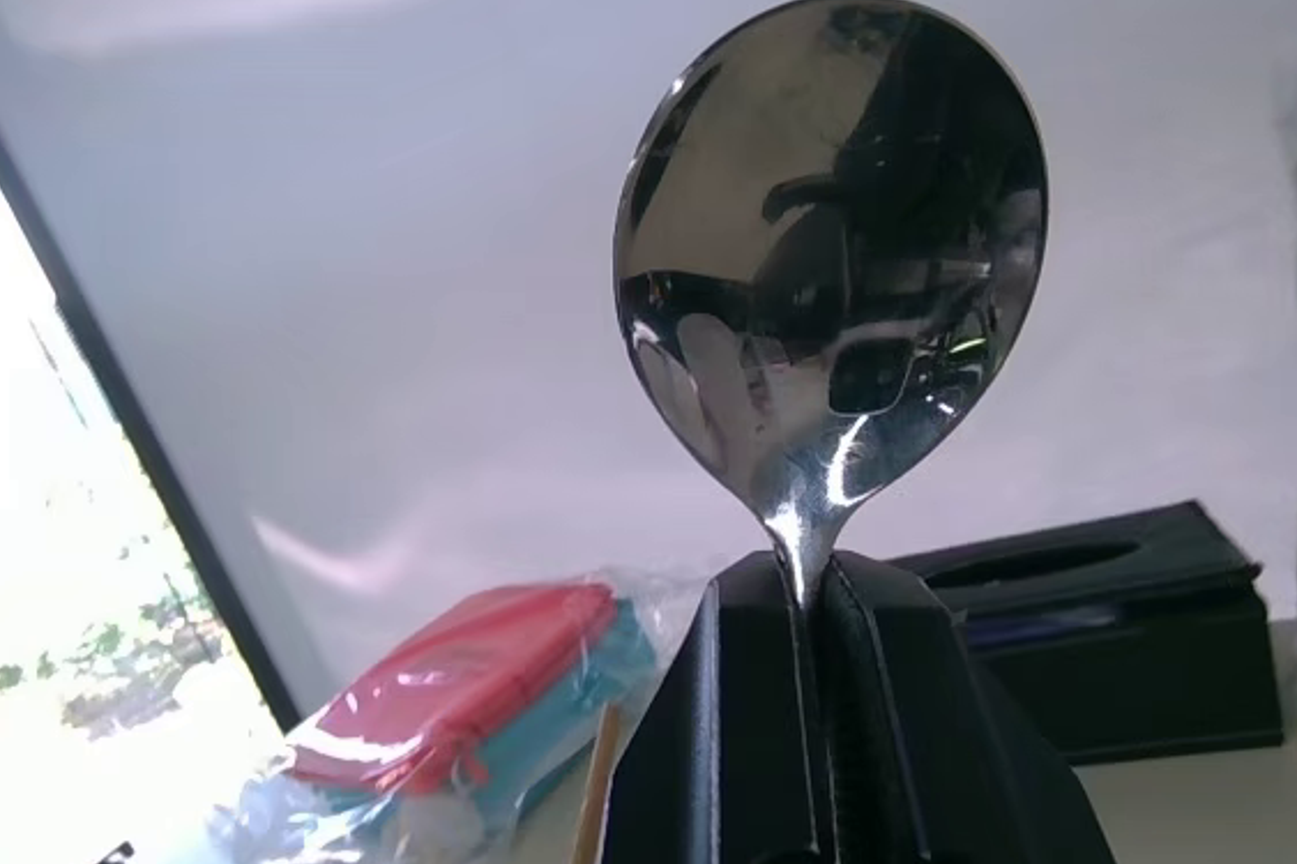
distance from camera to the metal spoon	9.9 cm
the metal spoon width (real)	4.8 cm
